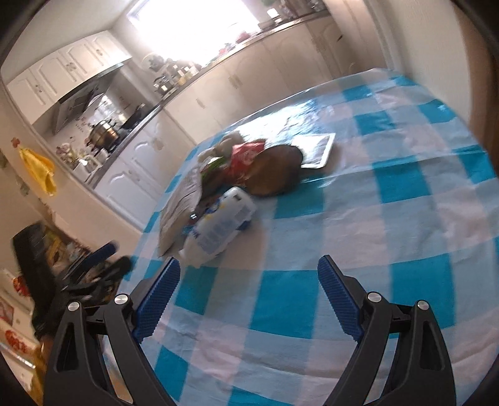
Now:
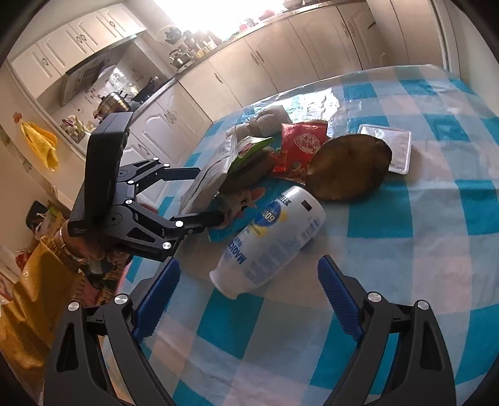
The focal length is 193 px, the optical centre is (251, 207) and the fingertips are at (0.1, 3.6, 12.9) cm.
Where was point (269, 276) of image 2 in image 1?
[218, 248]
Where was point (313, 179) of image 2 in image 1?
[249, 182]
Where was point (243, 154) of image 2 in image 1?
[204, 173]
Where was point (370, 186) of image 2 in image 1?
[289, 181]
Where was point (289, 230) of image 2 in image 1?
[226, 214]
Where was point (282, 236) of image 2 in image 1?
[221, 218]
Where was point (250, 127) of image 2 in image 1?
[216, 150]
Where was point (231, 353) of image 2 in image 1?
[196, 312]
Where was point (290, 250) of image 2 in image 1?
[228, 228]
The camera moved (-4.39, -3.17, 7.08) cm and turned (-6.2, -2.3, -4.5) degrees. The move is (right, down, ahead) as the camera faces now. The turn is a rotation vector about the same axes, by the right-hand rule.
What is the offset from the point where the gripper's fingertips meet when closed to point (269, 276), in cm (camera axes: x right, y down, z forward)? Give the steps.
In image 1: (218, 248)
Lens distortion: small
Corrected for the turn = (218, 248) rotated by (6.2, 2.3, 4.5) degrees = (224, 224)
Parallax in y = 224 - 276 = -52 px
Pixels from centre = 224 - 207 = 17 px
Depth = (focal length × move down - pixels from centre × move ahead) / parallax = (193 × (-3.17) - 17 × 7.08) / (-52) = (-611.81 - 120.36) / (-52) = -732.17 / (-52) = 14.1 cm
Right of the camera ≈ 1.4 cm
Down from the camera ≈ 5.3 cm
Offset = (right, down, depth) - fingertips = (1.4, 5.3, 14.1) - (0.1, 3.6, 12.9) = (1.3, 1.7, 1.2) cm
If I closed now, would that point be between the fingertips? no
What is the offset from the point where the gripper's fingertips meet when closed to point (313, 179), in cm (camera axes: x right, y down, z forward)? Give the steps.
In image 1: (249, 182)
Lens distortion: small
Corrected for the turn = (249, 182) rotated by (6.2, 2.3, 4.5) degrees = (260, 161)
Parallax in x = 260 - 313 = -53 px
Pixels from centre = 260 - 251 = 9 px
Depth = (focal length × move right - pixels from centre × move ahead) / parallax = (193 × (-4.39) - 9 × 7.08) / (-53) = (-847.27 - 63.72) / (-53) = -910.99 / (-53) = 17.2 cm
Right of the camera ≈ 5.8 cm
Down from the camera ≈ -2.6 cm
Offset = (right, down, depth) - fingertips = (5.8, -2.6, 17.2) - (0.1, 3.6, 12.9) = (5.7, -6.2, 4.3) cm
If I closed now, would that point be between the fingertips? no
